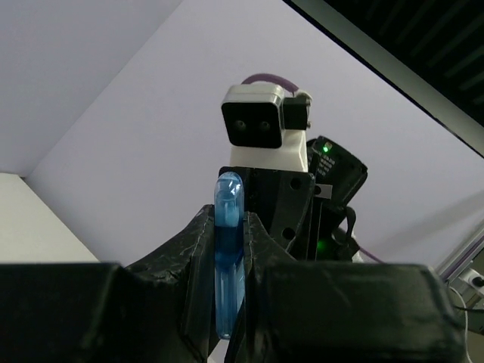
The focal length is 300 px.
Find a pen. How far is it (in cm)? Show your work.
Position in the image: (228, 249)
Endpoints: (228, 172), (230, 337)
Size in pixels = √((230 - 228)² + (337 - 172)²) = 165 px
Physical size ≈ 7.3 cm
Distance from the camera = focal length × physical size / size in pixels = 300 × 7.3 / 165 = 13.3 cm
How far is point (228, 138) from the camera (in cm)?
80.9
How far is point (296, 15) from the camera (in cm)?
79.7
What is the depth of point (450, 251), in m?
0.69
